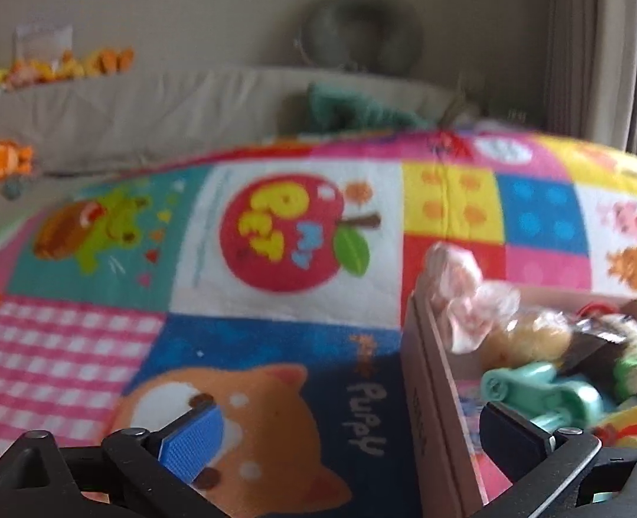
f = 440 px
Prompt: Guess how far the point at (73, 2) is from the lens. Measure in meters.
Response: ~1.181 m

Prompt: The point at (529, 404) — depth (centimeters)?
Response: ~19.6 cm

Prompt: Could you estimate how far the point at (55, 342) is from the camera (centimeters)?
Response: ~32.5 cm

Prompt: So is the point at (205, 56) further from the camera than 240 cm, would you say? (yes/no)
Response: no

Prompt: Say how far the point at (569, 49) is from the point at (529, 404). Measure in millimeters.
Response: ~897 mm

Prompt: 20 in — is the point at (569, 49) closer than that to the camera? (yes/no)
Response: no

